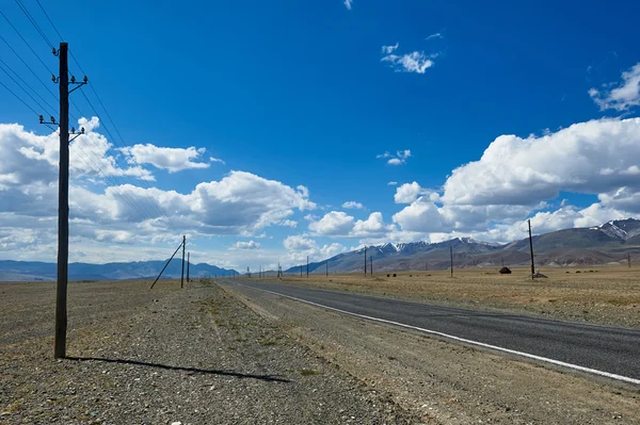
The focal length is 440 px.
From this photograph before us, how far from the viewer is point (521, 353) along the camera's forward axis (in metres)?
10.8

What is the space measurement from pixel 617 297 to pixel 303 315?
2132cm

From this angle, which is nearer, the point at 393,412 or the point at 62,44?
the point at 393,412

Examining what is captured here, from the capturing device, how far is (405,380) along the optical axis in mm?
8289

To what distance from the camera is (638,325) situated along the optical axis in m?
16.0

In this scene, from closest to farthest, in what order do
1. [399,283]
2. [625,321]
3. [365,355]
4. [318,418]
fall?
[318,418] < [365,355] < [625,321] < [399,283]

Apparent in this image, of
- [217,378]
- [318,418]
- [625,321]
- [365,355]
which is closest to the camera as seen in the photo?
[318,418]

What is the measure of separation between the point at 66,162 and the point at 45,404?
693cm

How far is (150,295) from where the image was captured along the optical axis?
48.1 m

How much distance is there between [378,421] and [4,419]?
5.24 metres

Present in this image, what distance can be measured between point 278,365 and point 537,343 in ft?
24.3

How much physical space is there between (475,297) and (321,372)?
27.2m

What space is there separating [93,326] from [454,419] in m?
17.0

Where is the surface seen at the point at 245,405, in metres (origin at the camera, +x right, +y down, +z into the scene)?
(-1.13, 2.95, 6.66)

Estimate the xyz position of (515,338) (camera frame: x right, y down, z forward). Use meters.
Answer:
(5.87, 3.78, 13.08)

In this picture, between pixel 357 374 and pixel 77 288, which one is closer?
pixel 357 374

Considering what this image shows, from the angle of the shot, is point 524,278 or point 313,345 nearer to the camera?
point 313,345

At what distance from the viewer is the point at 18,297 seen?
48.6 m

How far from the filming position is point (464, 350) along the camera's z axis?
11.2 m

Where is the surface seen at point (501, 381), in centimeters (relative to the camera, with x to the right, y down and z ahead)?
(336, 314, 806)

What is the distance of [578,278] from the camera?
70.7 meters

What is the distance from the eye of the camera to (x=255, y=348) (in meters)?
11.9

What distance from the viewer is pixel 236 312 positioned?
23266mm
